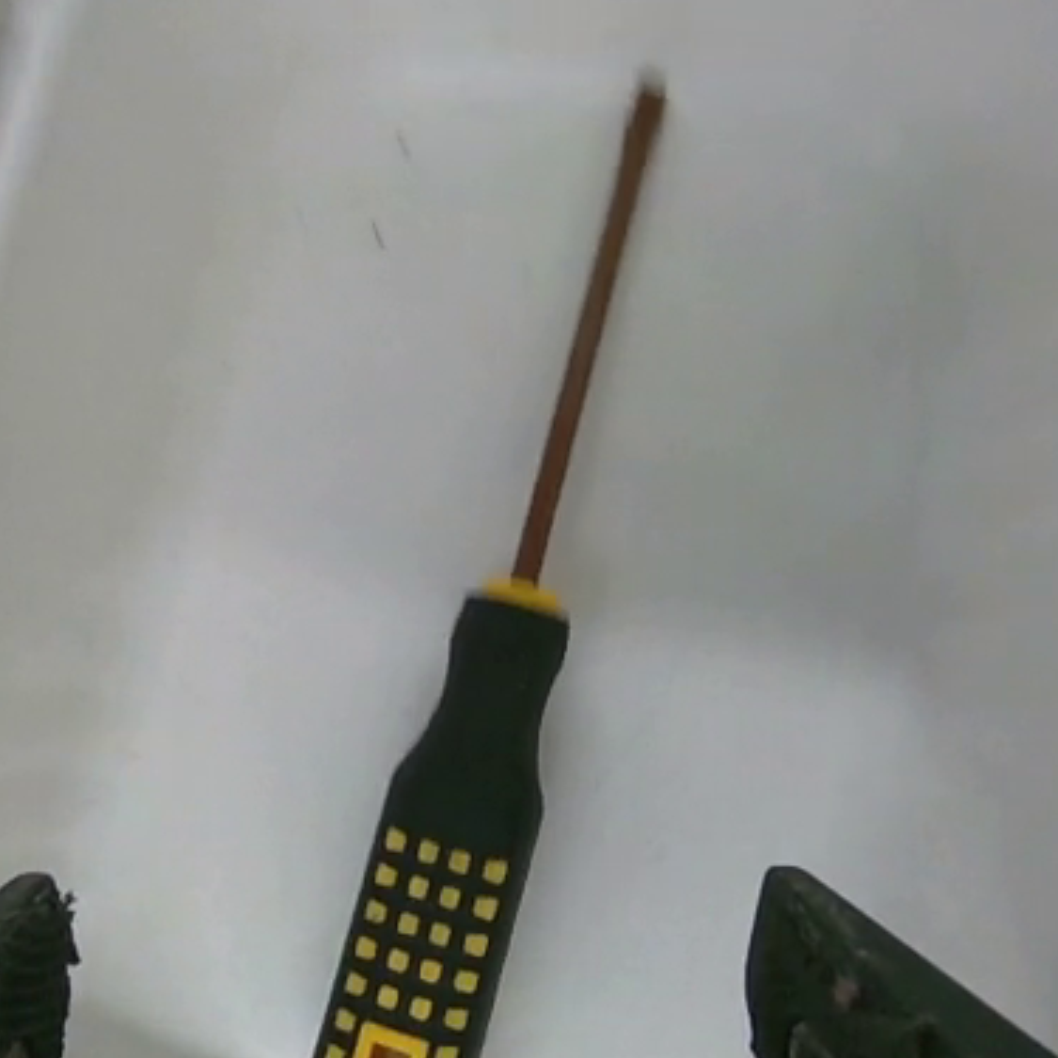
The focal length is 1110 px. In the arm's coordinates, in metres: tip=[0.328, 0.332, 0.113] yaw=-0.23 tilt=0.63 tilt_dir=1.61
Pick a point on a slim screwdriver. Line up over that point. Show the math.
Slim screwdriver: at (517, 619)
Where the gripper would land: (501, 828)
Error right in the image ≈ 0.003 m
Error up in the image ≈ 0.032 m
Image right, in the arm's axes = (cos(yaw), sin(yaw)) = (cos(-0.23), sin(-0.23)) = (0.974, -0.228)
Image up, in the arm's axes = (-sin(yaw), cos(yaw)) = (0.228, 0.974)
Move = error right × image right + error up × image up = 0.003 × (0.974, -0.228) + 0.032 × (0.228, 0.974) = (0.010, 0.030) m
Goal = tip + move = (0.328, 0.332) + (0.010, 0.030) = (0.338, 0.362) m
Distance to move = √(0.010² + 0.030²) = 0.032 m
Lined up already (within 0.02 m)? 0.032 ≥ 0.02, so no
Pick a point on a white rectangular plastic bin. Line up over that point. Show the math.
White rectangular plastic bin: at (263, 418)
Where the gripper would land: (501, 828)
Error right in the image ≈ -0.047 m
Error up in the image ≈ 0.072 m
Image right, in the arm's axes = (cos(yaw), sin(yaw)) = (cos(-0.23), sin(-0.23)) = (0.974, -0.228)
Image up, in the arm's axes = (-sin(yaw), cos(yaw)) = (0.228, 0.974)
Move = error right × image right + error up × image up = -0.047 × (0.974, -0.228) + 0.072 × (0.228, 0.974) = (-0.029, 0.081) m
Goal = tip + move = (0.328, 0.332) + (-0.029, 0.081) = (0.299, 0.413) m
Distance to move = √((-0.029)² + 0.081²) = 0.086 m
Lined up already (within 0.02 m)? 0.086 ≥ 0.02, so no
